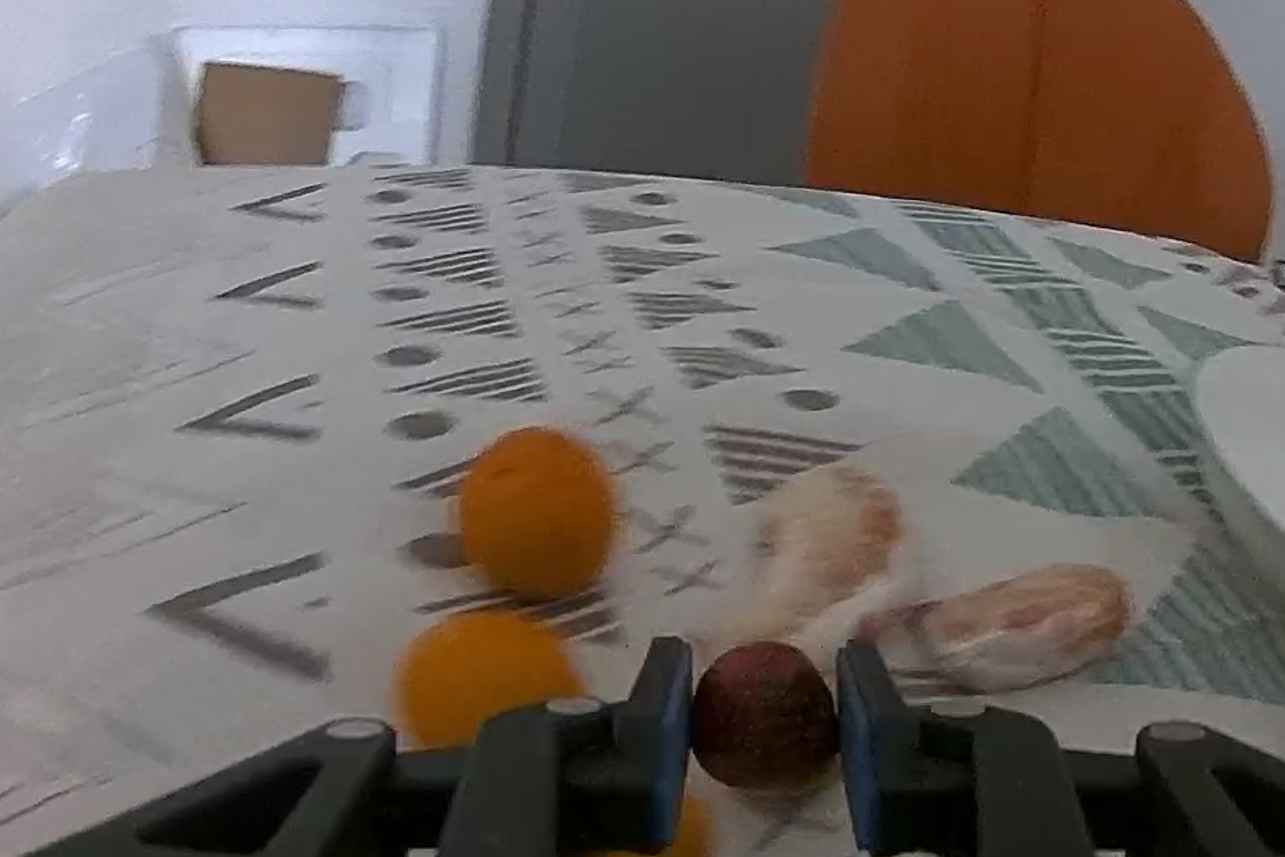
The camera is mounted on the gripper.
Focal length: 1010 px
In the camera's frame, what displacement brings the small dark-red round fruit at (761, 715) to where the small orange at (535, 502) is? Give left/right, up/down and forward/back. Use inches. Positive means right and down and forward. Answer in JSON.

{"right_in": -2.2, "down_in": -0.8, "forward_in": 4.1}

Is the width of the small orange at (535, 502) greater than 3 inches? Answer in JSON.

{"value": false}

